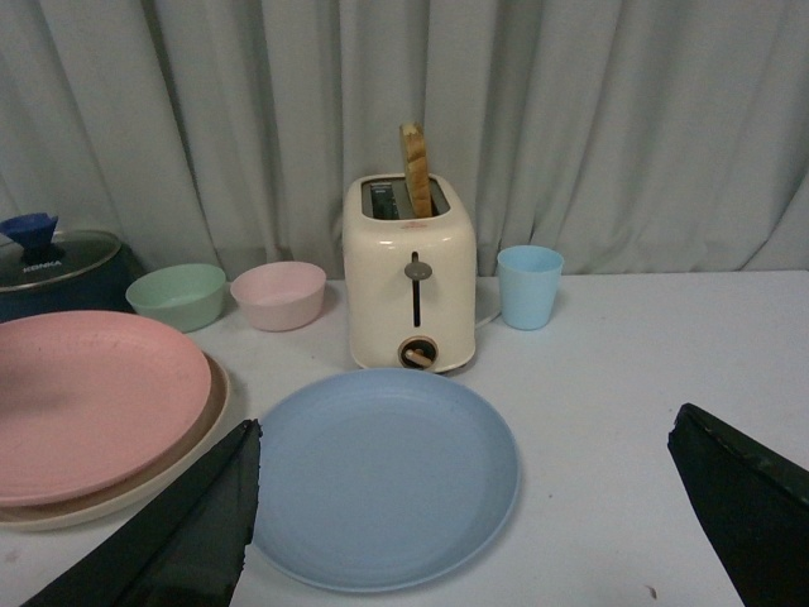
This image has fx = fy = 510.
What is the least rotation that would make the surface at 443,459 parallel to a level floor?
Roughly 3°

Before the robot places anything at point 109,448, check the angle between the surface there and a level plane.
Roughly 5°

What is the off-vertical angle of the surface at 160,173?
Roughly 6°

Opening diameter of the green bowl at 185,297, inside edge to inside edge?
Roughly 11 centimetres

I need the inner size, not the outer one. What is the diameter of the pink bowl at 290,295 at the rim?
Roughly 11 centimetres

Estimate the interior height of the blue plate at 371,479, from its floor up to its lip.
Roughly 2 centimetres

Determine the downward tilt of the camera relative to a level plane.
Roughly 30°

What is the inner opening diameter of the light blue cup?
Roughly 7 centimetres

